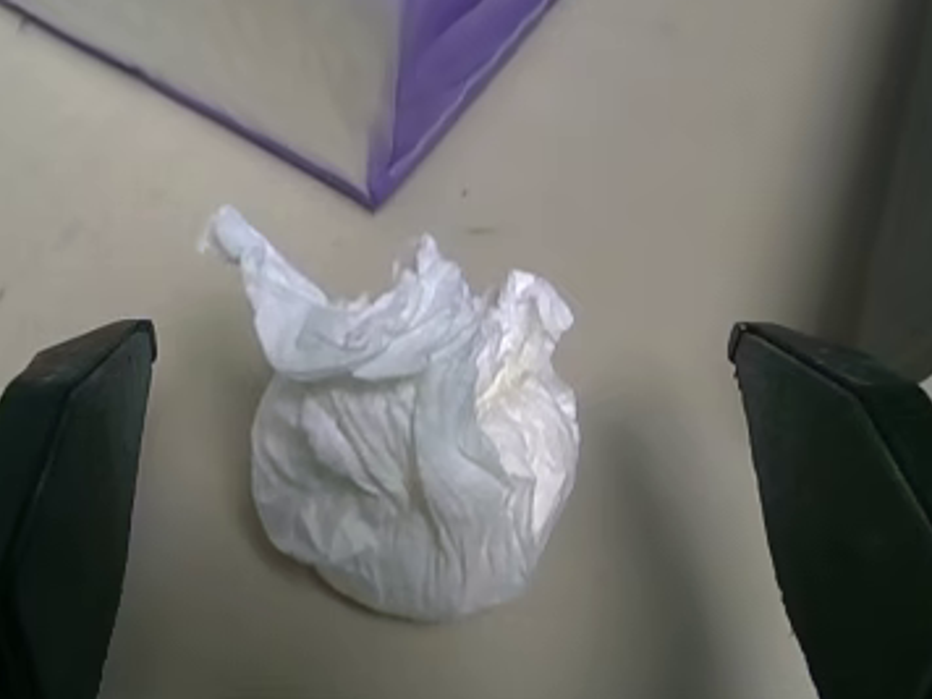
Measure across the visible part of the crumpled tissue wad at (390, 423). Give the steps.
Real span ≈ 4.4 cm
Endpoints: (257, 406), (576, 449)
Apparent span = sqrt((576 - 257)^2 + (449 - 406)^2) = 322 px
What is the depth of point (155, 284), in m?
0.17
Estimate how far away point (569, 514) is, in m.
0.15
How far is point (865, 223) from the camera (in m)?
0.18
